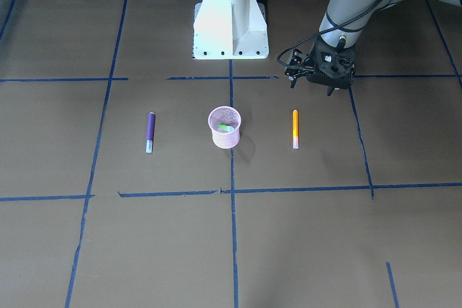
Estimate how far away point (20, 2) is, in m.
1.086
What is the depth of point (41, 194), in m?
0.809
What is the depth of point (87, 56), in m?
1.002
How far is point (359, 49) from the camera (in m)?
1.069
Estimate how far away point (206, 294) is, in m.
0.726
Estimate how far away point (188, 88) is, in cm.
97.3
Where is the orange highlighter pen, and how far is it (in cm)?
(295, 114), 93.6 cm
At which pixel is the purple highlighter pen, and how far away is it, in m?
(151, 129), 0.892 m
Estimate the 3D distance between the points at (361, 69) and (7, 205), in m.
1.148
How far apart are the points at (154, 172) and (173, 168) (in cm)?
5.5
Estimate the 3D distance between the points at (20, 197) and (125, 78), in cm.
45.7
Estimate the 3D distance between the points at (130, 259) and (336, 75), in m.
0.654
